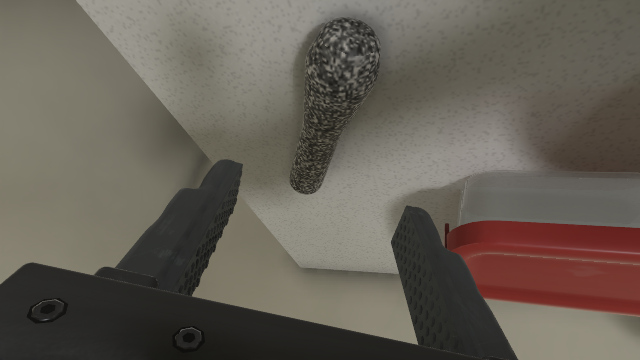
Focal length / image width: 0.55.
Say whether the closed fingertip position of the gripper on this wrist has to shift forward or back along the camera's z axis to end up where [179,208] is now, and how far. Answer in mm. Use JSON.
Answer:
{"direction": "back", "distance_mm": 47}

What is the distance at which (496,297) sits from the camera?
27.8 cm

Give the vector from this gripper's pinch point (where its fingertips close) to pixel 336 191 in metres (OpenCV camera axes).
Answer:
(0.015, 0.000, 0.172)

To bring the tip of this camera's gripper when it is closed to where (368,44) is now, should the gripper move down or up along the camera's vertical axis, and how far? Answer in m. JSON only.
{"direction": "up", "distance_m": 0.074}

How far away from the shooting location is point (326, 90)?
18.0cm

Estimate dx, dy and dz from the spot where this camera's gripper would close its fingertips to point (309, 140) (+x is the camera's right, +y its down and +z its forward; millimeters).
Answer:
(-7, -35, 77)

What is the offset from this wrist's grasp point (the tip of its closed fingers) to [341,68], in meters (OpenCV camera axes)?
(0.010, -0.063, 0.017)

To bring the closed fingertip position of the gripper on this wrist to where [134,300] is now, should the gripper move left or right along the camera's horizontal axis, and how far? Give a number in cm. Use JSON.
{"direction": "left", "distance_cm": 3.0}

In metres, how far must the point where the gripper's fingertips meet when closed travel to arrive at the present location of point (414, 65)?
0.105

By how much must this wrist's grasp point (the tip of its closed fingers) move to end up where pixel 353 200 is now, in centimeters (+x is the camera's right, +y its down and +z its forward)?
(3.1, 0.9, 17.9)

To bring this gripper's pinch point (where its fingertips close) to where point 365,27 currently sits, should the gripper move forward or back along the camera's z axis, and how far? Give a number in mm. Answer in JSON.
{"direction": "forward", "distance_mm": 21}

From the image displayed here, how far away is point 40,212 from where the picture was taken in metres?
0.430

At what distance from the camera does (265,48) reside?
0.698ft

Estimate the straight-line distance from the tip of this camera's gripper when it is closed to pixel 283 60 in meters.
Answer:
0.107

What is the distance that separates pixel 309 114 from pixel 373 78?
0.044 m

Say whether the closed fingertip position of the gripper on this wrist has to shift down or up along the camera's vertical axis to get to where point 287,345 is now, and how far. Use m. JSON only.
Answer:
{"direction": "down", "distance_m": 0.017}

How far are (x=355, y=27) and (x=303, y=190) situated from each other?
13.9 centimetres

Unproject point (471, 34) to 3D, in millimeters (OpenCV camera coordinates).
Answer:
(77, -74, 182)

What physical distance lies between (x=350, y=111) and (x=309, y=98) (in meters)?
0.023

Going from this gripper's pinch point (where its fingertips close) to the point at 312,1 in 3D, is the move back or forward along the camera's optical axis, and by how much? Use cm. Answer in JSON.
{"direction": "forward", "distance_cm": 3.1}
